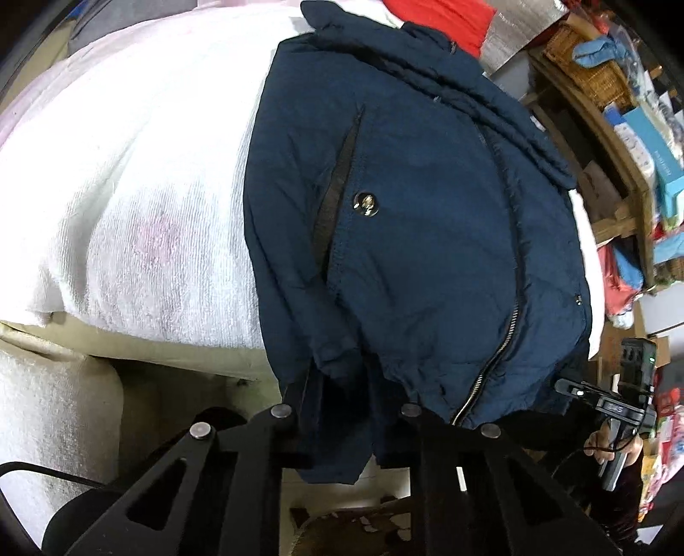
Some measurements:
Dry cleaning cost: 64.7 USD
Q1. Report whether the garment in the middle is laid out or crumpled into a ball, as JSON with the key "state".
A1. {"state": "laid out"}

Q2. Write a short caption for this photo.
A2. Robot gripper above a navy jacket

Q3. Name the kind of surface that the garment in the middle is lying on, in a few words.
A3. A white cloth-covered surface

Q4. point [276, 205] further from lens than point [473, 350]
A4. No.

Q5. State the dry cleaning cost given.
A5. 64.7 USD

